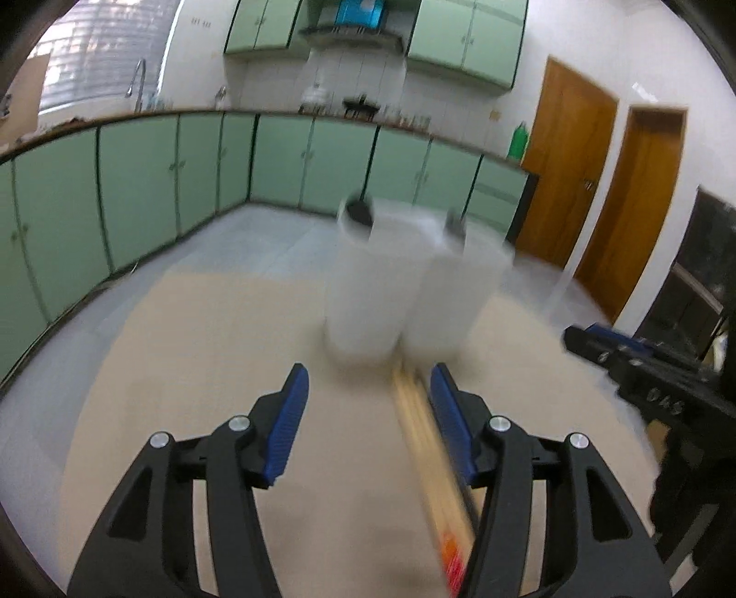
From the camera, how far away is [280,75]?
1.870 metres

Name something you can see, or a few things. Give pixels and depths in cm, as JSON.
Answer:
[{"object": "beige table", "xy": [193, 377], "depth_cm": 18.7}]

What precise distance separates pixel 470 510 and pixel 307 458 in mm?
116

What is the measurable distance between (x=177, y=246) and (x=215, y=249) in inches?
9.97

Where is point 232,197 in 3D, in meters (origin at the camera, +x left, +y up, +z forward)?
(0.993, 0.749, 1.771)

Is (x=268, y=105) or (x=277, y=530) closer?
(x=277, y=530)

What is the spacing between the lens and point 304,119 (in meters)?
1.651

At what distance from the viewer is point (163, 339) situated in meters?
0.208

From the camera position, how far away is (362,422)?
7.62 inches

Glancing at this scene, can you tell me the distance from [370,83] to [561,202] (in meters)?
2.031

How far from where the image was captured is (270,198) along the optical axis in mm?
2018

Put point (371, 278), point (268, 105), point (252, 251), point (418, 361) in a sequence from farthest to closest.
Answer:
1. point (268, 105)
2. point (252, 251)
3. point (418, 361)
4. point (371, 278)

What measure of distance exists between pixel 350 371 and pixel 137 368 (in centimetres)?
19.0

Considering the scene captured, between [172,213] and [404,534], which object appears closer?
[404,534]

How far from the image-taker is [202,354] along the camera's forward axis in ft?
0.683

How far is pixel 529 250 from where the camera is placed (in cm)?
242.7

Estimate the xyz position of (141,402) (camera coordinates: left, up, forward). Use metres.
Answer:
(0.173, -0.077, 0.152)

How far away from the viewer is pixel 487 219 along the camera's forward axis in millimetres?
1833
